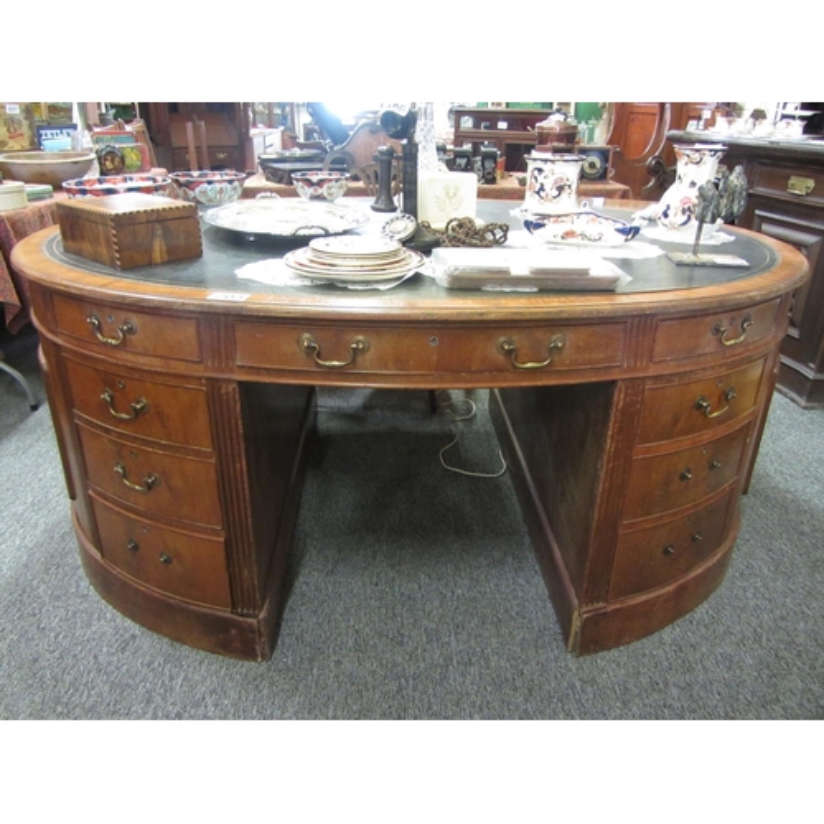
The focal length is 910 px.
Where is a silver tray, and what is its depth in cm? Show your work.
Location: (285, 218)
Endpoints: (203, 216), (368, 220)
Apparent size = √((368 - 203)² + (220 - 216)²) = 165 px
Actual size ≈ 40.9 cm
Distance = focal length · actual size / apparent size = 910 · 40.9 / 165 = 225.6 cm
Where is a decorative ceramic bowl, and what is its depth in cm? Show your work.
Location: (116, 185)
Endpoints: (63, 188), (170, 183)
Apparent size = √((170 - 63)² + (188 - 183)²) = 107 px
Actual size ≈ 27.6 cm
Distance = focal length · actual size / apparent size = 910 · 27.6 / 107 = 234.7 cm
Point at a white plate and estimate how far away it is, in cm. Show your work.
Location: (351, 274)
Endpoints: (284, 262), (417, 269)
Apparent size = √((417 - 284)² + (269 - 262)²) = 133 px
Actual size ≈ 27.6 cm
Distance = focal length · actual size / apparent size = 910 · 27.6 / 133 = 188.8 cm
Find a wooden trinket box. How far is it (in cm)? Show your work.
Location: (131, 229)
Endpoints: (58, 223), (200, 233)
Apparent size = √((200 - 58)² + (233 - 223)²) = 142 px
Actual size ≈ 30.6 cm
Distance = focal length · actual size / apparent size = 910 · 30.6 / 142 = 196.1 cm
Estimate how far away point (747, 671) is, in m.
2.138
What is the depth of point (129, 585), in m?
2.184
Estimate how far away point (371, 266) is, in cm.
185.5
